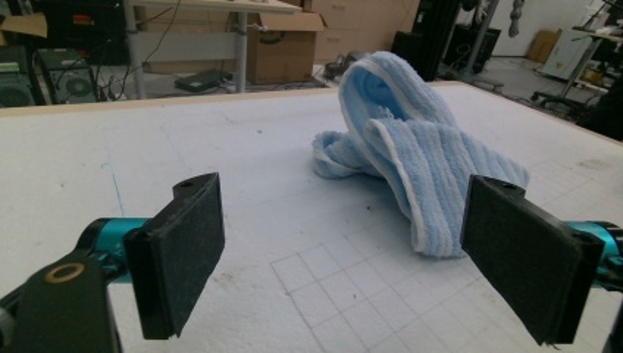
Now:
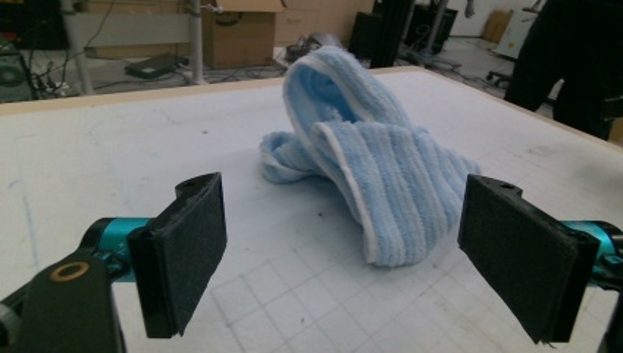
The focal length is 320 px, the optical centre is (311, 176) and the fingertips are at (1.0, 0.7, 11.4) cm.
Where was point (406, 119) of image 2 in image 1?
[454, 122]
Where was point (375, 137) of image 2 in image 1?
[425, 134]
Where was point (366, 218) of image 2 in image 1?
[416, 208]
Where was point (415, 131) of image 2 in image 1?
[463, 132]
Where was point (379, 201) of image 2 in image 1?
[428, 193]
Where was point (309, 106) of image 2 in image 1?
[361, 107]
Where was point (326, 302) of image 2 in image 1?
[376, 283]
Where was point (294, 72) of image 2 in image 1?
[350, 74]
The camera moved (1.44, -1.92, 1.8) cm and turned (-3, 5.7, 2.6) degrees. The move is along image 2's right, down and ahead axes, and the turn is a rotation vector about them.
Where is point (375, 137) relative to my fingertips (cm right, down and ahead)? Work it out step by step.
Same point in image 1: (425, 134)
Lens distortion: small
Corrected for the turn = (425, 134) rotated by (3, -5.7, -2.6) degrees = (389, 114)
Shift in y = 114 - 137 = -23 px
Pixels from centre = 114 - 176 = -62 px
Depth = (focal length * move down - pixels from centre * move ahead) / shift = (320 * (-1.92) - (-62) * 1.8) / (-23) = (-614.4 - (-111.6)) / (-23) = -502.8 / (-23) = 21.9 cm
Right of the camera = (x - centre x) * depth / focal length = (375 - 311) * 21.9 / 320 = 4.4 cm
Down from the camera = (y - centre y) * depth / focal length = (137 - 176) * 21.9 / 320 = -2.7 cm
From the fingertips = (right, down, depth) - fingertips = (4.4, -2.7, 21.9) - (1.0, 0.7, 11.4) = (3.4, -3.4, 10.5) cm
Is that point where the fingertips would close? no
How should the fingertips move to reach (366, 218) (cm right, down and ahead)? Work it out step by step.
Same point in image 1: (416, 208)
Lens distortion: small
Corrected for the turn = (416, 208) rotated by (3, -5.7, -2.6) degrees = (382, 187)
Shift in y = 187 - 218 = -31 px
Pixels from centre = 187 - 176 = 11 px
Depth = (focal length * move down - pixels from centre * move ahead) / shift = (320 * (-1.92) - 11 * 1.8) / (-31) = (-614.4 - 19.8) / (-31) = -634.2 / (-31) = 20.5 cm
Right of the camera = (x - centre x) * depth / focal length = (366 - 311) * 20.5 / 320 = 3.5 cm
Down from the camera = (y - centre y) * depth / focal length = (218 - 176) * 20.5 / 320 = 2.7 cm
From the fingertips = (right, down, depth) - fingertips = (3.5, 2.7, 20.5) - (1.0, 0.7, 11.4) = (2.5, 2.0, 9.1) cm
Is that point where the fingertips would close? no
